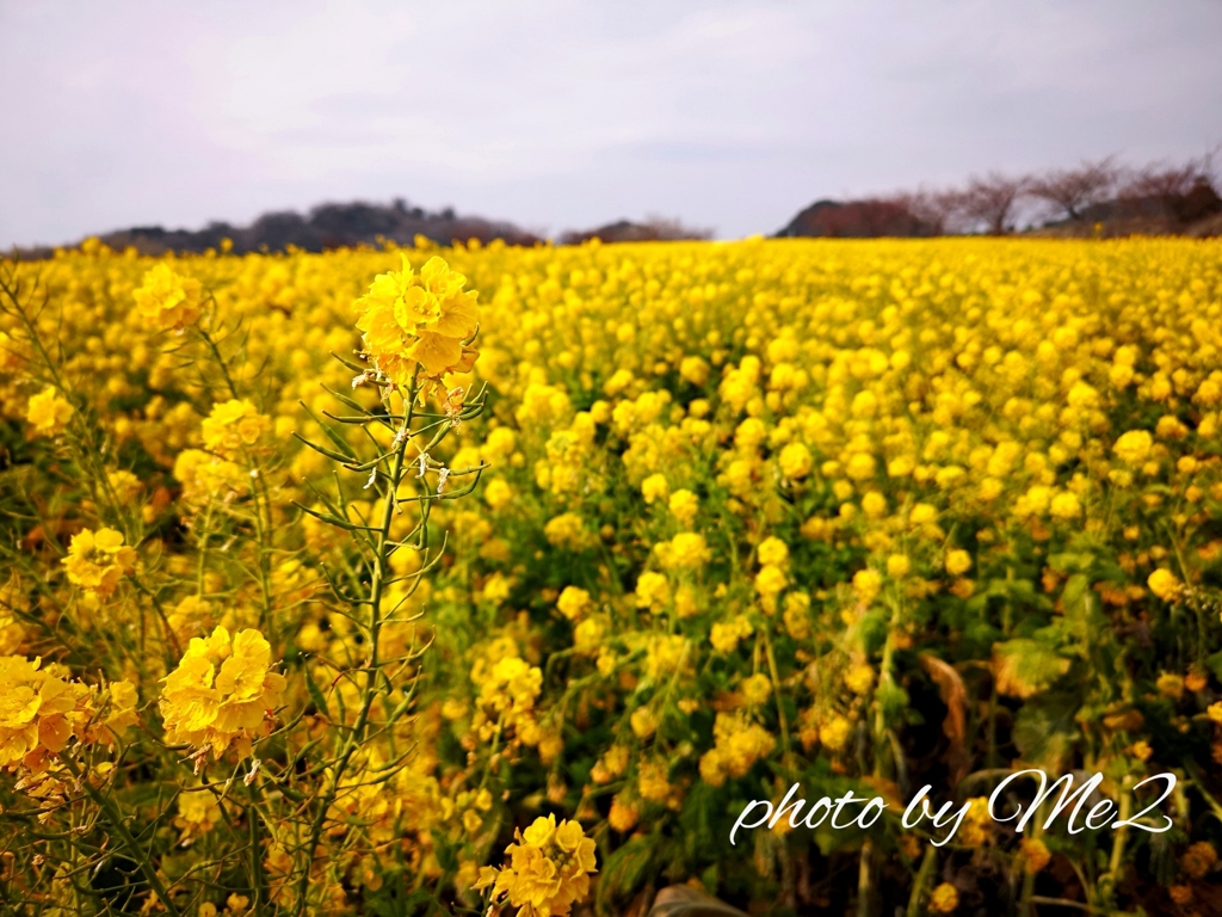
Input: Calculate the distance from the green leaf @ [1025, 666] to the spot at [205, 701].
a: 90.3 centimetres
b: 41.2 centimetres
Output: a
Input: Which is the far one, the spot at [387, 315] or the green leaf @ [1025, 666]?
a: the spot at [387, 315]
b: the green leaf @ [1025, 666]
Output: b
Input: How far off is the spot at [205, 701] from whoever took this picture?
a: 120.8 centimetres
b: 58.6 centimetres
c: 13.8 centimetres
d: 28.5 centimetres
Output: b
